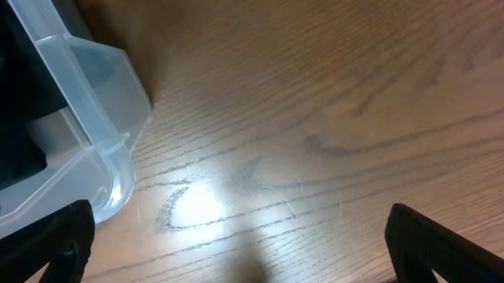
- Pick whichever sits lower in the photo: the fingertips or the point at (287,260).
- the point at (287,260)
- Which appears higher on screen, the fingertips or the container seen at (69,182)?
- the container seen at (69,182)
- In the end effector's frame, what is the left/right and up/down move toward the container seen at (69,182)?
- 16.5 cm to the left, 10.3 cm down
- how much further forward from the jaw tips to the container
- 15.9 cm
